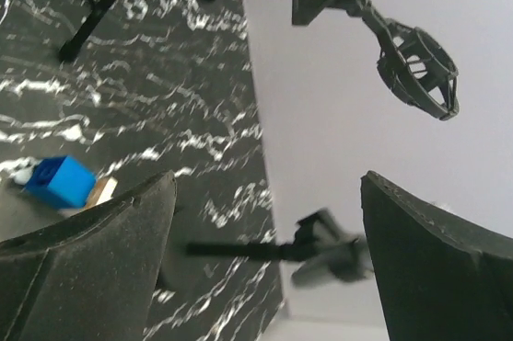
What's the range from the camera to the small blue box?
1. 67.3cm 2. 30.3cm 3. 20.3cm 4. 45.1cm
2
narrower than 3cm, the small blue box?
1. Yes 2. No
2
